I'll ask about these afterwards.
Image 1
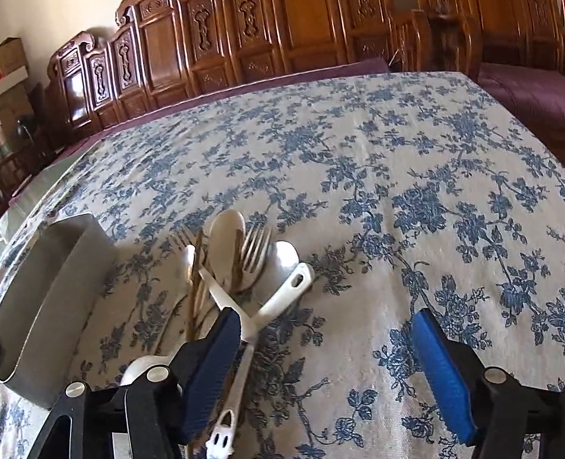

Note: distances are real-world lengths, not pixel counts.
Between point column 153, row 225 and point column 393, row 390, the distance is thirty centimetres.
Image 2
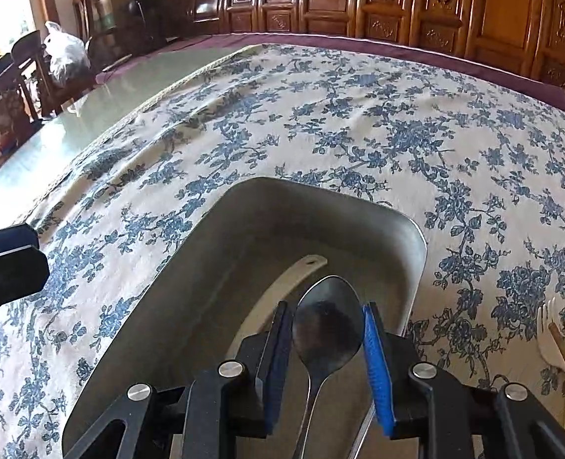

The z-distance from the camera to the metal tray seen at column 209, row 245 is eighteen centimetres.
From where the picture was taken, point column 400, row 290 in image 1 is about twenty centimetres away.
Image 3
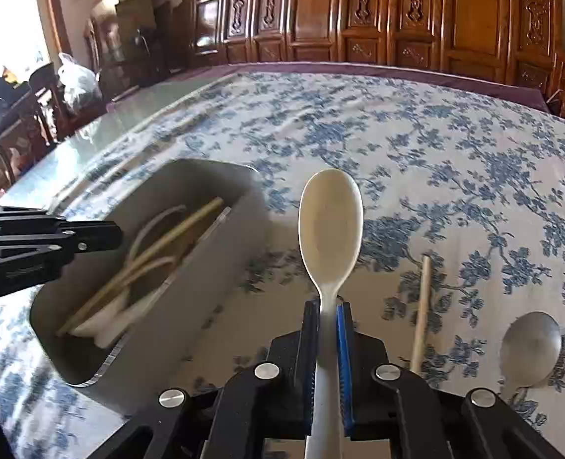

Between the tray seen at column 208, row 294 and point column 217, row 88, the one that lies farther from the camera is point column 217, row 88.
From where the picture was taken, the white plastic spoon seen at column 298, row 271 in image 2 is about twenty centimetres away.
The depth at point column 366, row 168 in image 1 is thirty-one centimetres.
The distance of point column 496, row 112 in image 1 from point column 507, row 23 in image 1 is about one hundred one centimetres.
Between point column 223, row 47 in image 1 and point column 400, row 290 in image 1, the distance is one hundred thirty-four centimetres.
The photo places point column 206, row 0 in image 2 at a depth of one hundred twenty-nine centimetres.
